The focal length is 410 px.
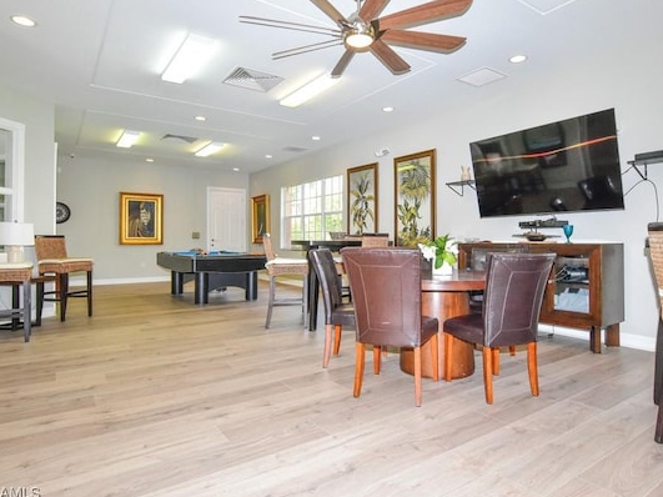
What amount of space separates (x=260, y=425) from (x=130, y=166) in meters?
8.88

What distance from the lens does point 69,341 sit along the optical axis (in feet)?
13.1

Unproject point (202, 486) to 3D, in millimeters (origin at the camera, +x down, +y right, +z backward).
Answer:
(909, -489, -1624)

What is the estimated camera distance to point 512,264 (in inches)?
89.2

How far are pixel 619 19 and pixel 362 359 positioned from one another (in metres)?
3.26

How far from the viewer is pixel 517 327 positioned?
93.3 inches

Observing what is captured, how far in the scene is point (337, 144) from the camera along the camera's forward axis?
7.44 meters

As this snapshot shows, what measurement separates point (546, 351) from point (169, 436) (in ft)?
9.93

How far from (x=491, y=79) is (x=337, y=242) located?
8.57ft

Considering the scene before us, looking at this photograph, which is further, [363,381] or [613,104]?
[613,104]

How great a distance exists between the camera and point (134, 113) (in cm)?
576

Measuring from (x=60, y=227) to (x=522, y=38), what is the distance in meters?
9.16

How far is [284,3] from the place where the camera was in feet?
9.84

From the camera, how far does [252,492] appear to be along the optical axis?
5.18 feet

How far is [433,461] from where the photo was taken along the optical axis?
1757 mm

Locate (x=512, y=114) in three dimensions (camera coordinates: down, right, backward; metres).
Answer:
(-1.52, 2.05, -4.53)

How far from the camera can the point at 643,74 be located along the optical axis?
3443 millimetres

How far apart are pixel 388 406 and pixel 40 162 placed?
202 inches

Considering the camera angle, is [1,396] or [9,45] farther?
[9,45]

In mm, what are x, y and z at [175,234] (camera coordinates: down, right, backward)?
(-349, -3712, -10071)

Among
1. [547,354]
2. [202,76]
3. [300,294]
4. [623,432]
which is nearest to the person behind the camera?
[623,432]

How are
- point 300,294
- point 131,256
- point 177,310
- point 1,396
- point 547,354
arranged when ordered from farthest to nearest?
point 131,256
point 300,294
point 177,310
point 547,354
point 1,396

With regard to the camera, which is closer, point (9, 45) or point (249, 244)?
point (9, 45)
